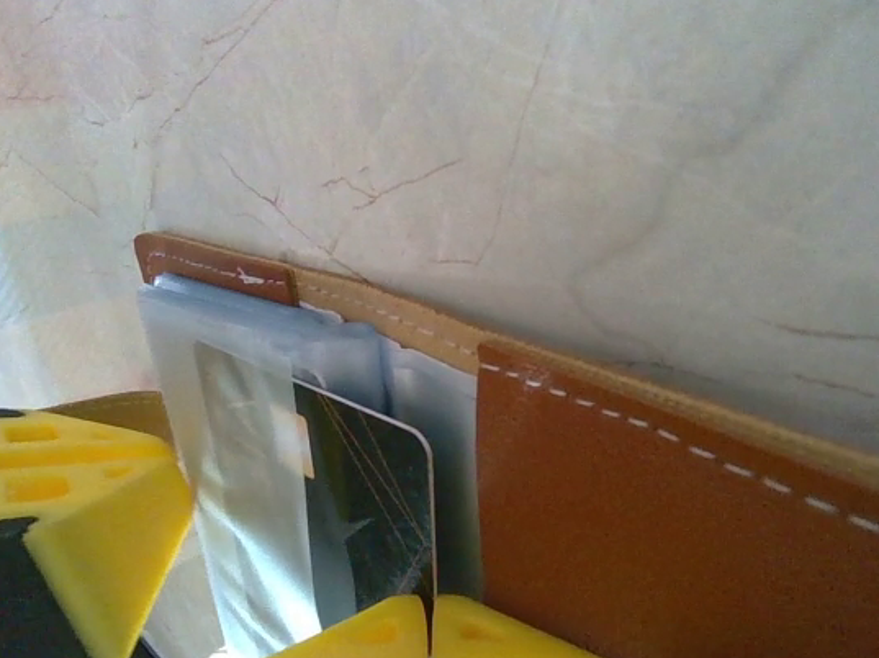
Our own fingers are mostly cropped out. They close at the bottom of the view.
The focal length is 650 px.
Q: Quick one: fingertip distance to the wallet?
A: About 5.0 cm from the wallet.
